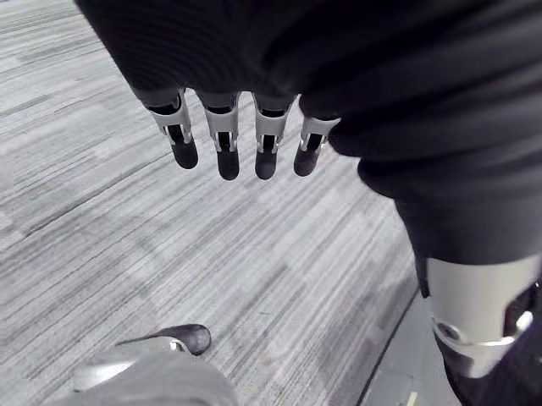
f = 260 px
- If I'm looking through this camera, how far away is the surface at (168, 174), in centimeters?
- About 64.8 centimeters from the camera.
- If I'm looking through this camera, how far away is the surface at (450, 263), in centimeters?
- About 8.0 centimeters from the camera.
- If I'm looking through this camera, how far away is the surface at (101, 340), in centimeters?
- About 48.1 centimeters from the camera.
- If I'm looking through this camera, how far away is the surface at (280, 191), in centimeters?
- About 74.3 centimeters from the camera.
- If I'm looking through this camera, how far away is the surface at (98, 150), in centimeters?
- About 61.5 centimeters from the camera.
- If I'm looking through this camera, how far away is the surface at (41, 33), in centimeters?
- About 68.7 centimeters from the camera.
